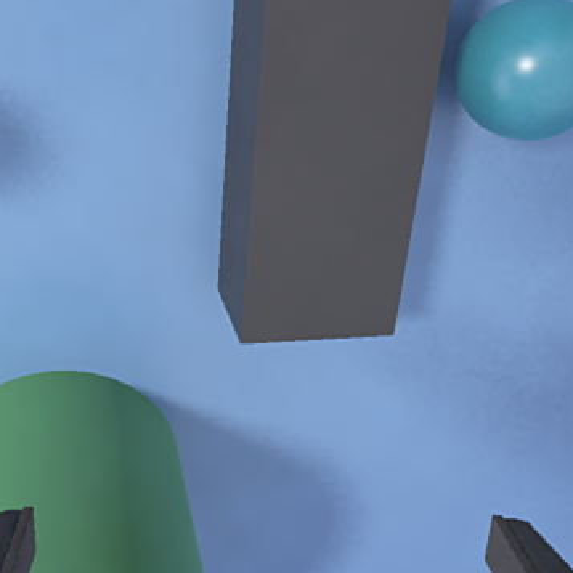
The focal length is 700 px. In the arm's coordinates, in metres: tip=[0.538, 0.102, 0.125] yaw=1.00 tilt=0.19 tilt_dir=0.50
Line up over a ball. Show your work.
Ball: at (533, 68)
Where the gripper would land: (149, 183)
Gap right in the picture ≈ 0.101 m
Gap up in the picture ≈ 0.042 m
Picture right, in the arm's axes = (cos(yaw), sin(yaw)) = (cos(1.00), sin(1.00)) = (0.540, 0.841)
Picture up, in the arm's axes = (-sin(yaw), cos(yaw)) = (-0.841, 0.540)
Move = gap right × picture right + gap up × picture up = 0.101 × (0.540, 0.841) + 0.042 × (-0.841, 0.540) = (0.019, 0.108) m
Target = tip + move = (0.538, 0.102) + (0.019, 0.108) = (0.557, 0.210) m
Distance to move = √(0.019² + 0.108²) = 0.110 m
Lined up before the move (within 0.02 m)? 0.110 ≥ 0.02, so no
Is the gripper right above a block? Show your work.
Block: at (329, 113)
Where the gripper would land: (149, 183)
Gap right in the picture ≈ 0.046 m
Gap up in the picture ≈ 0.031 m
Picture right, in the arm's axes = (cos(yaw), sin(yaw)) = (cos(1.00), sin(1.00)) = (0.540, 0.841)
Picture up, in the arm's axes = (-sin(yaw), cos(yaw)) = (-0.841, 0.540)
Move = gap right × picture right + gap up × picture up = 0.046 × (0.540, 0.841) + 0.031 × (-0.841, 0.540) = (-0.001, 0.055) m
Target = tip + move = (0.538, 0.102) + (-0.001, 0.055) = (0.537, 0.157) m
Distance to move = √((-0.001)² + 0.055²) = 0.055 m
Lined up (within 0.02 m)? 0.055 ≥ 0.02, so no
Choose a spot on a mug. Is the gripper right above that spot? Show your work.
Mug: at (77, 491)
Where the gripper would land: (149, 183)
Gap right in the picture ≈ -0.028 m
Gap up in the picture ≈ -0.070 m
Picture right, in the arm's axes = (cos(yaw), sin(yaw)) = (cos(1.00), sin(1.00)) = (0.540, 0.841)
Picture up, in the arm's axes = (-sin(yaw), cos(yaw)) = (-0.841, 0.540)
Move = gap right × picture right + gap up × picture up = -0.028 × (0.540, 0.841) + (-0.070) × (-0.841, 0.540) = (0.044, -0.061) m
Target = tip + move = (0.538, 0.102) + (0.044, -0.061) = (0.582, 0.041) m
Distance to move = √(0.044² + (-0.061)²) = 0.075 m
Lined up (within 0.02 m)? 0.075 ≥ 0.02, so no
